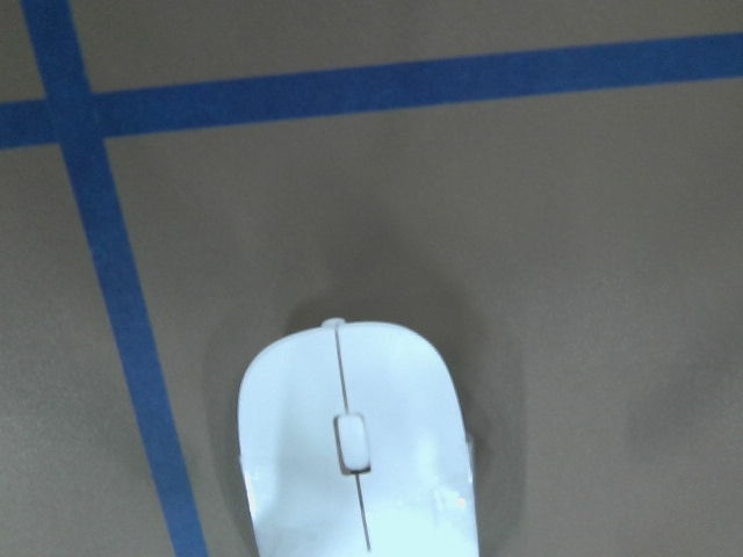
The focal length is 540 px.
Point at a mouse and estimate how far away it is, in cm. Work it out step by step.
Pixel: (356, 449)
Edges: (238, 437), (467, 437)
Apparent size = 467 - 238 = 229 px
Actual size: about 5.6 cm
Depth = focal length * actual size / apparent size = 540 * 5.6 / 229 = 13.2 cm
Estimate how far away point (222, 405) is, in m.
0.15
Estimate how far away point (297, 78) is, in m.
0.12
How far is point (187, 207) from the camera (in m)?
0.13
